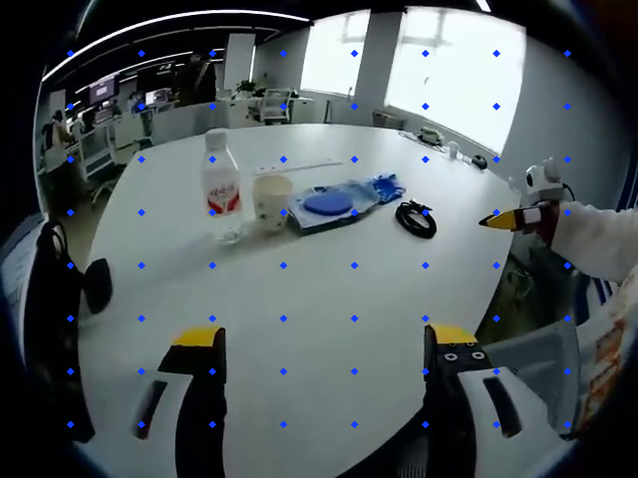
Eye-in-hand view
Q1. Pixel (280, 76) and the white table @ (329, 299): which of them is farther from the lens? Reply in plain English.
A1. Pixel (280, 76) is the more distant one.

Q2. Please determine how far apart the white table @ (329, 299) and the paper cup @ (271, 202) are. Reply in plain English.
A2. ~16.5 centimeters

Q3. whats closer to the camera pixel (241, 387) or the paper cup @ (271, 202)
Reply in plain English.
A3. Pixel (241, 387) is closest.

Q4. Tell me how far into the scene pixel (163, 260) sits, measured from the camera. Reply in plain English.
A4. It's about 26.3 centimeters away.

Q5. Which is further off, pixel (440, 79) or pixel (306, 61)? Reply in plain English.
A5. Pixel (306, 61).

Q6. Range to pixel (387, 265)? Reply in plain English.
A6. I'd estimate 33.5 centimeters.

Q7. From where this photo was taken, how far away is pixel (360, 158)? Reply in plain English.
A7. Around 73.9 centimeters.

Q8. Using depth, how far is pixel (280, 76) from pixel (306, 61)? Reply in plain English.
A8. approx 112.2 centimeters

